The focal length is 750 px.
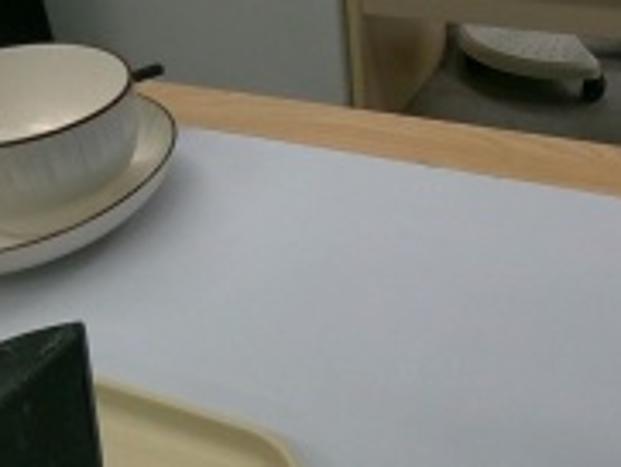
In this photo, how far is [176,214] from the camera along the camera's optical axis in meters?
0.40

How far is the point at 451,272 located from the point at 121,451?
161 millimetres

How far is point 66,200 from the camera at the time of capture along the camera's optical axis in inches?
13.93

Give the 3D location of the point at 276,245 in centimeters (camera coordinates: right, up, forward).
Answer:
(-1.6, -0.6, 36.9)

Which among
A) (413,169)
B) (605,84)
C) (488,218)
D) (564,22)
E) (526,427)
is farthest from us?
(605,84)

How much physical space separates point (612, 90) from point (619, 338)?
5.446 feet

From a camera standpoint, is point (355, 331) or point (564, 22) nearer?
point (355, 331)

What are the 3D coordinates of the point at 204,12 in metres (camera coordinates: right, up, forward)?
(-0.215, 0.455, 1.619)

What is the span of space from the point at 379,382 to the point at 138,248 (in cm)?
15.3

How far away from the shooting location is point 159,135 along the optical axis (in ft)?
1.36

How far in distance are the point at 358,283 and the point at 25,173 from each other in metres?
0.15

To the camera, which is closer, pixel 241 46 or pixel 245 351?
pixel 245 351

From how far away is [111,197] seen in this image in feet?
1.22

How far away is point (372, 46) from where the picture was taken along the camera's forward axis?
5.130 ft

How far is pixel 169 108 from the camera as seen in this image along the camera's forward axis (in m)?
0.56

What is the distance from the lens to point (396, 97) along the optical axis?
1.75 metres

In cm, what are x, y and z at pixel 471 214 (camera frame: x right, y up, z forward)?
(8.2, 0.9, 37.6)

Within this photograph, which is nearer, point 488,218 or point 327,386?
point 327,386

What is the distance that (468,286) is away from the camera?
1.079 ft

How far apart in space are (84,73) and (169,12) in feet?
4.34

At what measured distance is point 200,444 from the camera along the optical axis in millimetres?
264

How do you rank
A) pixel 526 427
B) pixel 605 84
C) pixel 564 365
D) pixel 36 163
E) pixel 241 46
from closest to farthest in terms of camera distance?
pixel 526 427, pixel 564 365, pixel 36 163, pixel 241 46, pixel 605 84

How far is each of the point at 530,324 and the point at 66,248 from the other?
0.683ft
